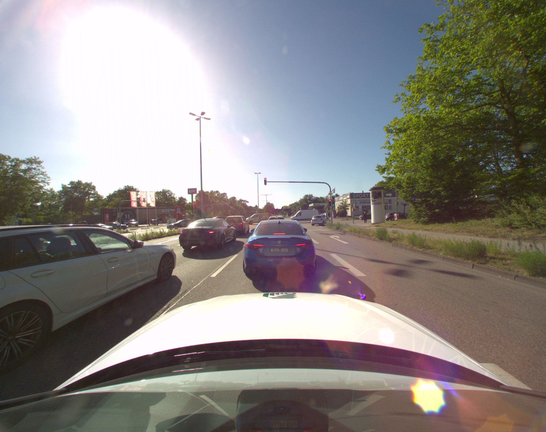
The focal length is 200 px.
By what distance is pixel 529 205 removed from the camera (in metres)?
9.41

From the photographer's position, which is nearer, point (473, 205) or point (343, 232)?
point (473, 205)

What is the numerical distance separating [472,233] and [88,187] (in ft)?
353

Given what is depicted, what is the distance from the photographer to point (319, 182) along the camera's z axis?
24752mm

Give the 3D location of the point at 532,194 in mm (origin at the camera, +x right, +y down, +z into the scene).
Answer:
(11628, -892, 9289)

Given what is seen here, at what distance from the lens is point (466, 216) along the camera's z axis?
13104 mm

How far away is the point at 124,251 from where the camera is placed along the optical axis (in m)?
3.71

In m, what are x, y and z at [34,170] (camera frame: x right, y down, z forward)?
(-24.30, -4.38, 20.49)

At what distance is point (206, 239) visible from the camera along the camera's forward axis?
8.74 metres

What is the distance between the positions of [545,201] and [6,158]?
39.0m

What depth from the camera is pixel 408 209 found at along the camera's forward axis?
16414mm

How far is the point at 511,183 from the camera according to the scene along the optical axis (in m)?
9.62

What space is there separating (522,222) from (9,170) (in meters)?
37.9

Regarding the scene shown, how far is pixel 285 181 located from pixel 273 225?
66.1ft

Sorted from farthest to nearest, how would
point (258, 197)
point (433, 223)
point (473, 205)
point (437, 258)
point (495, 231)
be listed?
point (258, 197) → point (433, 223) → point (473, 205) → point (495, 231) → point (437, 258)

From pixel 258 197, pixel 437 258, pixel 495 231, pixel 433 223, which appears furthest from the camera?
pixel 258 197

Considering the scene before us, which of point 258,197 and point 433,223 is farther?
point 258,197

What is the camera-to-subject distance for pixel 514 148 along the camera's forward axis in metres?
10.0

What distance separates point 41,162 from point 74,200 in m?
68.2

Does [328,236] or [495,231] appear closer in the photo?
[495,231]

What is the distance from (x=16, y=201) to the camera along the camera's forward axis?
21.2 meters

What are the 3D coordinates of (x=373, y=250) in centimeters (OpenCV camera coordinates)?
(414, 150, 872)

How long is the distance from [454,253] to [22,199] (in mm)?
33635
